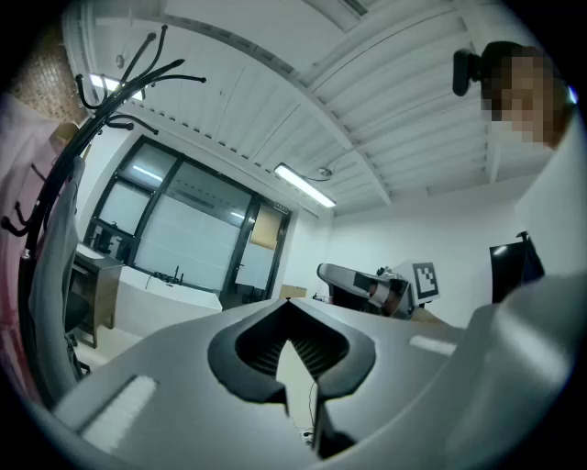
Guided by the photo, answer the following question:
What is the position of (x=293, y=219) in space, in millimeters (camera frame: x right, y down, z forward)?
(76, -272, 3127)

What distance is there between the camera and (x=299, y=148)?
189.9cm

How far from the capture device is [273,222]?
9.967 feet

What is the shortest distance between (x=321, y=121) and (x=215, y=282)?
2.840m

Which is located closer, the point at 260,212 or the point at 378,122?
the point at 378,122

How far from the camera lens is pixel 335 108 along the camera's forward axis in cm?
121.7

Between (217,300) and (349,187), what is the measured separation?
2937mm

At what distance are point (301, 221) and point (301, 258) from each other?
2.657ft

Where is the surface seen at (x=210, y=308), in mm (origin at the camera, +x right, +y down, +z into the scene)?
(-934, 902, 1366)

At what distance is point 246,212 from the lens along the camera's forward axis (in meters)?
2.757

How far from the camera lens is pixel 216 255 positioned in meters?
2.301

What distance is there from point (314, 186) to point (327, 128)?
84.3cm

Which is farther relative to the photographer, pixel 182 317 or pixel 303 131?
pixel 303 131

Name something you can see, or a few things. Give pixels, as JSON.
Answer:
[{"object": "rack", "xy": [86, 128]}]

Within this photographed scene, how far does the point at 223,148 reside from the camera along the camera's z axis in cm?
208.5

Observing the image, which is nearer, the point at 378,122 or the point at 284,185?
the point at 378,122

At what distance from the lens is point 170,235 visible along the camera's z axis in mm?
1862

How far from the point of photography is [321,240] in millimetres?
3030
